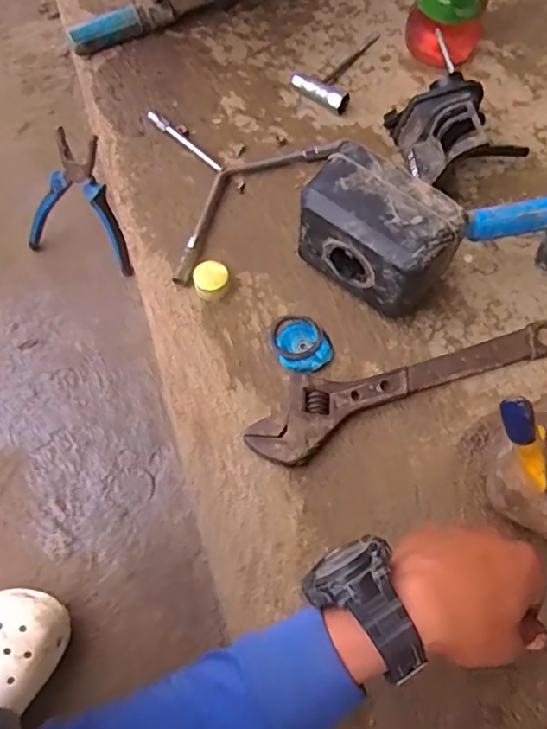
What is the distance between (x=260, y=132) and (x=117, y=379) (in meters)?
0.345

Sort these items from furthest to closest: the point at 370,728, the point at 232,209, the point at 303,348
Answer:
the point at 232,209
the point at 303,348
the point at 370,728

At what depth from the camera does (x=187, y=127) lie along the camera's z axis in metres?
0.609

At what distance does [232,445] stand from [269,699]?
21.1 cm

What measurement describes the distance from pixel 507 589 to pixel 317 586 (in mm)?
107

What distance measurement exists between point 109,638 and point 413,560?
44.3cm

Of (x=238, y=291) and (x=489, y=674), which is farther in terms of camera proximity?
(x=238, y=291)

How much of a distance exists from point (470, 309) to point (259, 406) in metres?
0.217

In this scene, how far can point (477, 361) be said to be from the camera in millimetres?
510

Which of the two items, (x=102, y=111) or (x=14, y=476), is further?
(x=14, y=476)

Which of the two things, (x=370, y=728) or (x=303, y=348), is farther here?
(x=303, y=348)

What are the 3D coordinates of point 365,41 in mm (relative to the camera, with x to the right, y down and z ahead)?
(106, -371, 678)

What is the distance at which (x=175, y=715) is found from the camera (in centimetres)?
30.7

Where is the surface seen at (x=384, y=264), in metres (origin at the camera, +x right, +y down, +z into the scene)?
(0.088, -0.078, 0.459)

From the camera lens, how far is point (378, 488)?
47.2 cm

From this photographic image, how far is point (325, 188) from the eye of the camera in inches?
18.70

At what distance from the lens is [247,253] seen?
0.564m

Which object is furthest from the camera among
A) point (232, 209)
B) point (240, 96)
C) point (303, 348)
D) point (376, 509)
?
point (240, 96)

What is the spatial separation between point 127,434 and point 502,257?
18.52 inches

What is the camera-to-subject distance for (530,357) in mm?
515

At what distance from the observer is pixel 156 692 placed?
32.5 centimetres

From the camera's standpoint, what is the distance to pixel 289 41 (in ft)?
2.214

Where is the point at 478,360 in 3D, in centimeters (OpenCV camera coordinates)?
(18.0, -0.4, 51.1)
